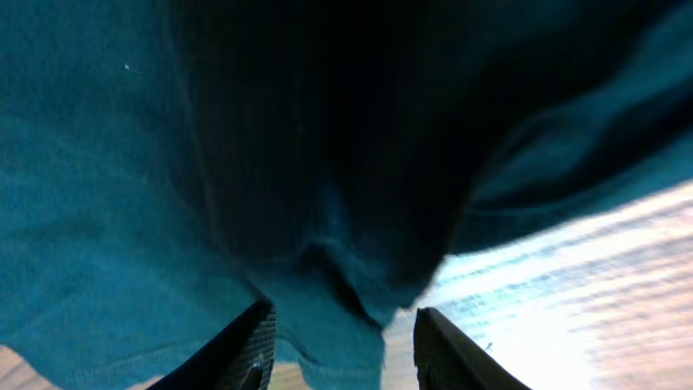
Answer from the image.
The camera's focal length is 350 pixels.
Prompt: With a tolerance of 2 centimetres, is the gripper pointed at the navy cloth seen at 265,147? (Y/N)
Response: N

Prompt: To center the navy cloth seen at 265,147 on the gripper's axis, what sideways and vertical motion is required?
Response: Go 18 millimetres to the left and 46 millimetres up.

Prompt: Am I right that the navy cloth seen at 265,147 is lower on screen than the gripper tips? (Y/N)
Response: N.

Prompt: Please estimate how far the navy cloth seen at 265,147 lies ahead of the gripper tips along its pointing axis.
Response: 8 millimetres from the fingertips.

